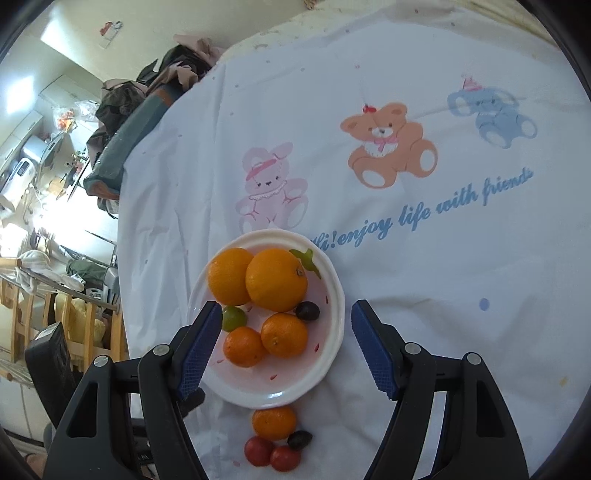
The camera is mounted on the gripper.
(1) So how far away from us is the spot at (455,116) in this picture?
Solution: About 18.3 centimeters
(2) Work out how far the spot at (120,366) is from the camera's viewpoint.
Solution: About 6.5 centimeters
(3) The spot at (121,353) is how far from the spot at (200,215)?
Solution: About 138.2 centimeters
(4) Camera distance of the spot at (180,91)?
Solution: About 65.5 centimeters
(5) At what distance from the camera does the spot at (121,353) appear?
Solution: About 105.6 centimeters
(6) How far is the spot at (468,339) from me, looking through this camera?
Solution: About 12.5 centimeters
(7) How far is the spot at (120,366) from the spot at (468,339)?
Solution: About 22.2 centimeters
(8) Please tell me the depth of the spot at (301,409) as seen from the camera.
Solution: About 17.9 centimeters
